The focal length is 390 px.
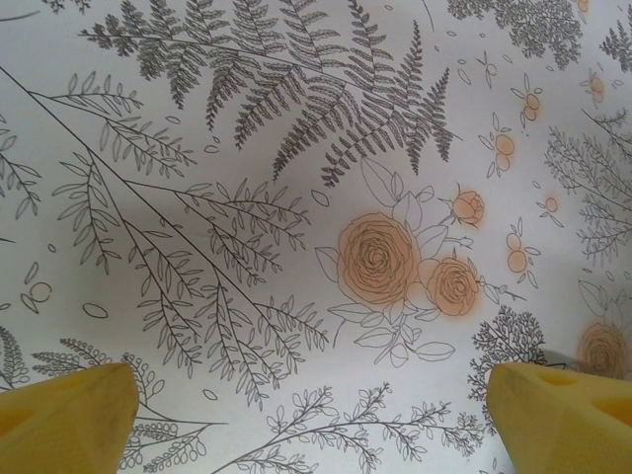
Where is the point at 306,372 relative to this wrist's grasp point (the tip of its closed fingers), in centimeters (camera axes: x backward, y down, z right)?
(-5.3, 1.7, -0.7)

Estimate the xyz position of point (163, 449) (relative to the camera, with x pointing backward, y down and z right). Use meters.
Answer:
(-0.126, 0.070, -0.052)

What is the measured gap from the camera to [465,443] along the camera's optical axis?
0.555ft

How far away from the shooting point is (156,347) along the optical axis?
13.0 centimetres

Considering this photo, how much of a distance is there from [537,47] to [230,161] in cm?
19.5

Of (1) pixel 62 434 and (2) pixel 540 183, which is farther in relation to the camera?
(2) pixel 540 183

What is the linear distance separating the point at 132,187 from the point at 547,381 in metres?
0.134

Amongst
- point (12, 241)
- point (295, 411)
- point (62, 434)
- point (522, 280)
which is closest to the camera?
point (62, 434)

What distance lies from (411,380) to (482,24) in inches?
7.44

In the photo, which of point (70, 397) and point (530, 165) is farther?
point (530, 165)

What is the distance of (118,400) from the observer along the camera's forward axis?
8.3 centimetres

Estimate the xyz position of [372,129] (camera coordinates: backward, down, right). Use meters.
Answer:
(-0.172, -0.048, 0.024)

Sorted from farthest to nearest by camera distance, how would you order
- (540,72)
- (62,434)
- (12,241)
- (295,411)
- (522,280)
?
(540,72) → (522,280) → (295,411) → (12,241) → (62,434)

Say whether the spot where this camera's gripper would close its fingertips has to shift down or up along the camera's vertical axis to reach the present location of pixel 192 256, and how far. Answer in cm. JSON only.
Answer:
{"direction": "up", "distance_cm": 2.8}

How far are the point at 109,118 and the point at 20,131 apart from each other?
0.026 metres

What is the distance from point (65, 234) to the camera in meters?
0.124

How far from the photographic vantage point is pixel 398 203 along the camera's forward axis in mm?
172

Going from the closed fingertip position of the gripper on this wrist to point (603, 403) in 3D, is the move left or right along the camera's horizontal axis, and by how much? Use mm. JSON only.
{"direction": "right", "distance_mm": 53}

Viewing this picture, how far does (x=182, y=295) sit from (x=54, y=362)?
0.139ft

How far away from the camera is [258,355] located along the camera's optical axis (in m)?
0.141

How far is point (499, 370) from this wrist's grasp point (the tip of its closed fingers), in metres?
0.043

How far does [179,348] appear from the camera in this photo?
0.433 ft

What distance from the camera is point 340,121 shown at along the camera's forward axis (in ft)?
0.548

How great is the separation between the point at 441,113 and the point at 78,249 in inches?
6.54

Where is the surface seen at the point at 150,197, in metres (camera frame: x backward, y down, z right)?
(-0.135, -0.014, -0.059)

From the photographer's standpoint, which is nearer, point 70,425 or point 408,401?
point 70,425

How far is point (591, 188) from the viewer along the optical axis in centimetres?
22.3
